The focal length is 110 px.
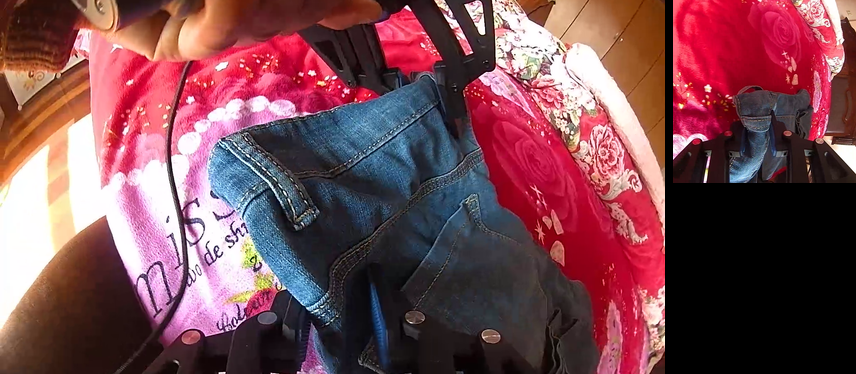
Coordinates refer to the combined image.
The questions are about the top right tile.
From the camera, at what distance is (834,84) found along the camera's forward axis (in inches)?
45.38

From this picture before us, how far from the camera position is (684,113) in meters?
0.105

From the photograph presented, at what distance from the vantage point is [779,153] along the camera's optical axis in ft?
0.226

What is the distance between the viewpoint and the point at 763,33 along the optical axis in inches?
8.39

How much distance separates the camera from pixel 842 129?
0.983m

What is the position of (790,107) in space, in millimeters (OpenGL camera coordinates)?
(64, -41, -255)

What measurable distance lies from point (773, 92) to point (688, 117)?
0.170m

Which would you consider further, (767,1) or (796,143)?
(767,1)

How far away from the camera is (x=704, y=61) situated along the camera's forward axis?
12.4cm

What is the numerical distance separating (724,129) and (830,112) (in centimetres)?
129.9

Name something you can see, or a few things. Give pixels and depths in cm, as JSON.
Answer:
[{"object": "folded floral quilt", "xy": [818, 15], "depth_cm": 40.2}, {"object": "red floral blanket", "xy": [702, 41], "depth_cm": 11.8}]

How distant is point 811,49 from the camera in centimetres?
50.6

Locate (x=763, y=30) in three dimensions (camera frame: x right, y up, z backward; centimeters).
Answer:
(-0.1, 13.6, -21.2)

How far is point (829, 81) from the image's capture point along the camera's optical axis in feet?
3.340

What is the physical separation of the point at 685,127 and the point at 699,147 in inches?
2.80

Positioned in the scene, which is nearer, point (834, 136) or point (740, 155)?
point (740, 155)

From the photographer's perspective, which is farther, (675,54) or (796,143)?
(675,54)
